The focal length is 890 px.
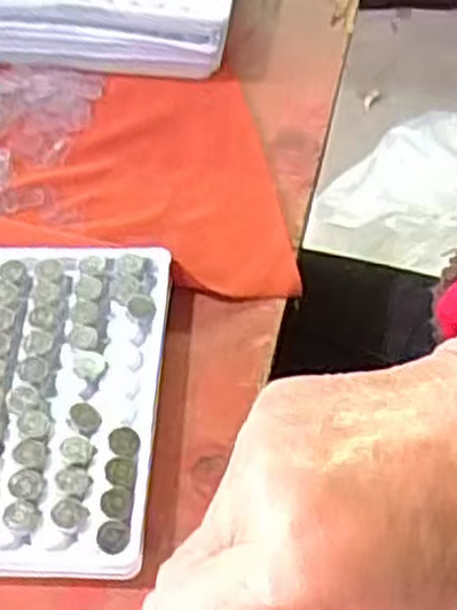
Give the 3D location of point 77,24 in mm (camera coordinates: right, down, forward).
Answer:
(-69, -126, 429)

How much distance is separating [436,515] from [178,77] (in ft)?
0.938

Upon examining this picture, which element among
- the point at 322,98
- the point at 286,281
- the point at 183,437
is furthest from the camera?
the point at 322,98

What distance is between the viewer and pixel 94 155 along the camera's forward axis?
0.412 m

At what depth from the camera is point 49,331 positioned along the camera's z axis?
0.333m

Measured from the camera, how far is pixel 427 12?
125.7 cm

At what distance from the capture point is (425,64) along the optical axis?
1.213m

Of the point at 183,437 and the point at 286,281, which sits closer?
the point at 183,437

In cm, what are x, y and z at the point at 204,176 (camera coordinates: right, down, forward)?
(-1.0, -5.5, 40.3)

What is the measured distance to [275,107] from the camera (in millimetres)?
429

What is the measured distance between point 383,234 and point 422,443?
1.452 feet

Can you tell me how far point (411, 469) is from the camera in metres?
0.216

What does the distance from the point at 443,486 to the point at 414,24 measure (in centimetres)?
113.5

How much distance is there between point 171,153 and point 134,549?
0.196 metres

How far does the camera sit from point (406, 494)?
0.213 meters

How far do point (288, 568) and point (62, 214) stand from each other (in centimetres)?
23.1

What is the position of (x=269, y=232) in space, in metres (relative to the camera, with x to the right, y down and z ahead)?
(0.017, -0.029, 0.380)

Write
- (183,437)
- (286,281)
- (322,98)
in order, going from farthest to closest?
(322,98)
(286,281)
(183,437)

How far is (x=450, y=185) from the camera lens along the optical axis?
72.1 centimetres

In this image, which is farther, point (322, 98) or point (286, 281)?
point (322, 98)

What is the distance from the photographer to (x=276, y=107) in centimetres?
42.9

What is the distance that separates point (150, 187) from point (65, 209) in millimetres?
38
